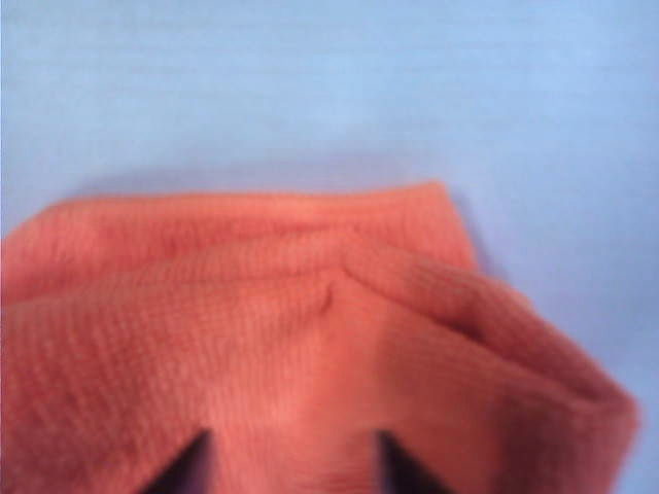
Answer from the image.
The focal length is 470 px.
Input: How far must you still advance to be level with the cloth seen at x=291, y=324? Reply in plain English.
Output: In the pointing direction, the distance still to close between the jaws and the cloth seen at x=291, y=324 is 3.3 cm.
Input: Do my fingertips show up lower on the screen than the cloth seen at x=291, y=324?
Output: Yes.
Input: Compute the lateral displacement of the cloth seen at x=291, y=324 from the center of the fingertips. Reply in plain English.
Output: The side-to-side move that centers the gripper on the cloth seen at x=291, y=324 is 0.3 cm to the left.
